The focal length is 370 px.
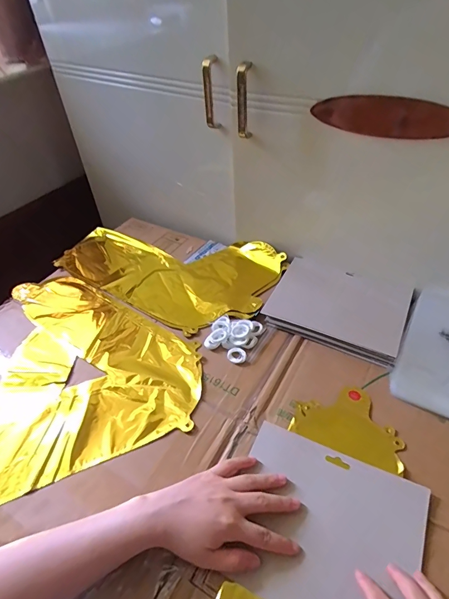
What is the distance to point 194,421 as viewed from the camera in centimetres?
47.0

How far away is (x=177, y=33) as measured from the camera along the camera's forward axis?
1403mm

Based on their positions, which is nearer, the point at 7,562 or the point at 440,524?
the point at 7,562

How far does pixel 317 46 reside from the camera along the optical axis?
0.533 metres

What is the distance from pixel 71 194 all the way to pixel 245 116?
0.561 m

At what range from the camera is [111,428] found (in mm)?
468

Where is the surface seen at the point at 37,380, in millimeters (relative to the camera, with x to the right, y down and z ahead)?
(-264, 115, 521)

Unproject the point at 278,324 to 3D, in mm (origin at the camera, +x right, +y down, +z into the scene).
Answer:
(86, 39, 585)

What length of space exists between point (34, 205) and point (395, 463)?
93.5cm

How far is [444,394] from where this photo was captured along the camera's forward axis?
485mm

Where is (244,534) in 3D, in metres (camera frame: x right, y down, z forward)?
(0.019, 0.228, 0.358)

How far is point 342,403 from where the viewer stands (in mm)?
483

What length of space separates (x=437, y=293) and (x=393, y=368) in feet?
0.655

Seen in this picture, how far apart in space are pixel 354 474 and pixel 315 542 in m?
0.084

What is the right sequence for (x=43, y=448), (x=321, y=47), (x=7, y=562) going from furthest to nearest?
1. (x=321, y=47)
2. (x=43, y=448)
3. (x=7, y=562)

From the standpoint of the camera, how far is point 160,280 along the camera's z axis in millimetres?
671

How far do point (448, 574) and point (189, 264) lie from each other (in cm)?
56.5

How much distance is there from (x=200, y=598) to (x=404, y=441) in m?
0.281

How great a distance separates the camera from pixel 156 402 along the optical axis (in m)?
0.494

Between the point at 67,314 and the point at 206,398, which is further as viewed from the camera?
the point at 67,314

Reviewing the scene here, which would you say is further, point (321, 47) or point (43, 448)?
point (321, 47)

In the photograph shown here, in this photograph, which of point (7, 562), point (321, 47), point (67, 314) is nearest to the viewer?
point (7, 562)

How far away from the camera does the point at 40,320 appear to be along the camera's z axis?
0.611 meters
